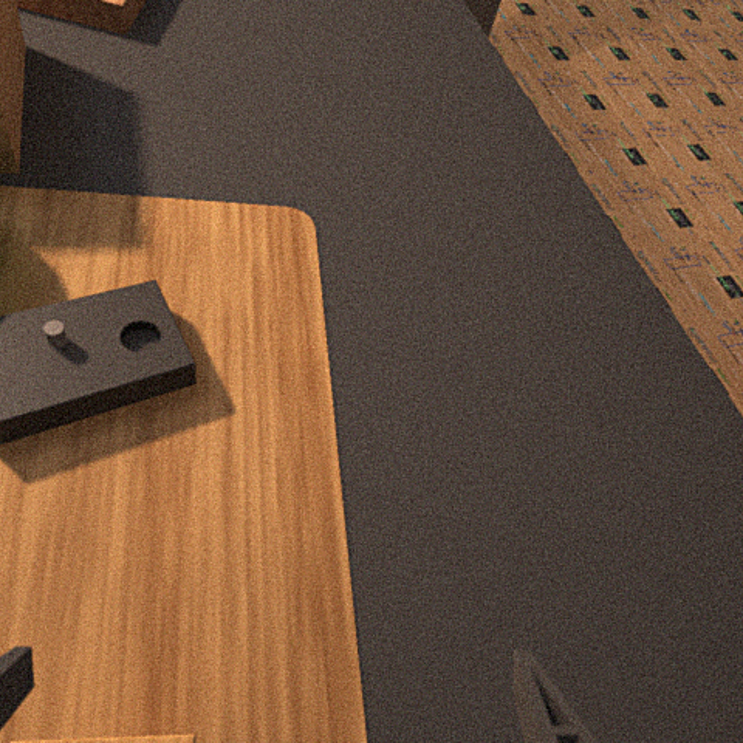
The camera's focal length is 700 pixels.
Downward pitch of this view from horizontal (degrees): 54 degrees
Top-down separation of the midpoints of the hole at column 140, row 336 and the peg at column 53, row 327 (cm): 3 centimeters
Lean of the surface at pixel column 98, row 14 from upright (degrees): 0 degrees
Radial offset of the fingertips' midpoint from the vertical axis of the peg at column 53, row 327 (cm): 16 centimeters
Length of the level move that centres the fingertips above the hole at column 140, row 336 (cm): 15 centimeters
